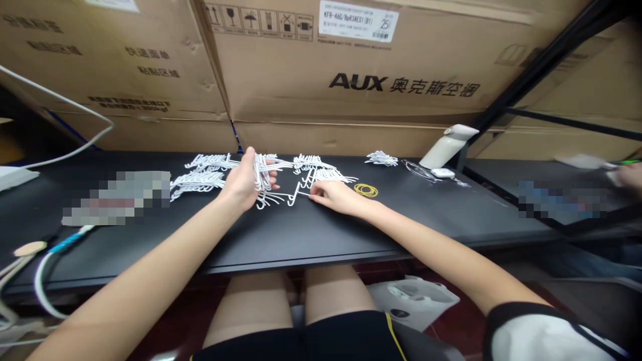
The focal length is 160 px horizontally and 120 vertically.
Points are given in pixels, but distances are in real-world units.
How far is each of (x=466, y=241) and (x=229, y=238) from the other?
1.430 feet

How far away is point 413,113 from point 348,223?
17.12 inches

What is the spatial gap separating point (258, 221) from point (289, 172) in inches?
7.39

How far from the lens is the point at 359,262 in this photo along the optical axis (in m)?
0.505

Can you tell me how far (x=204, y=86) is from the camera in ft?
1.102

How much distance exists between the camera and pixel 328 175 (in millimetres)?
382

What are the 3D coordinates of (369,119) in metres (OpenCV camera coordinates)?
(0.137, -0.229, 0.441)

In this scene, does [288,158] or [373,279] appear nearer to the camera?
[288,158]

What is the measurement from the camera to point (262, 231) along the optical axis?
0.284m

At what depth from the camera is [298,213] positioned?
0.313m

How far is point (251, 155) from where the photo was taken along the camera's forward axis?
0.819 feet

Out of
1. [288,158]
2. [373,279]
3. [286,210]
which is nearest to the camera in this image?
[286,210]

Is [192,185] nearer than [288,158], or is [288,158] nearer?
[192,185]

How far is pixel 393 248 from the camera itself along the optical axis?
280 mm

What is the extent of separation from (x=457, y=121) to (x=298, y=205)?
570 millimetres

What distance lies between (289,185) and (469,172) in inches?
24.91

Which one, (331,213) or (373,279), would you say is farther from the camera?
(373,279)

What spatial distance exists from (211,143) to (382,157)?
1.674 ft

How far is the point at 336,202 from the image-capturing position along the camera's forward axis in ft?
0.891

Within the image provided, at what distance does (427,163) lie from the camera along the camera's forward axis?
0.528 m

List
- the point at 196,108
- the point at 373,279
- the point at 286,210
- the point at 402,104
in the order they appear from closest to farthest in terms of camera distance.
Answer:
the point at 286,210, the point at 196,108, the point at 402,104, the point at 373,279

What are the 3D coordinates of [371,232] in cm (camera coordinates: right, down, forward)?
(9.5, 12.6, 29.4)

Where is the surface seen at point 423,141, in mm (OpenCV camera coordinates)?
(344, -174, 524)
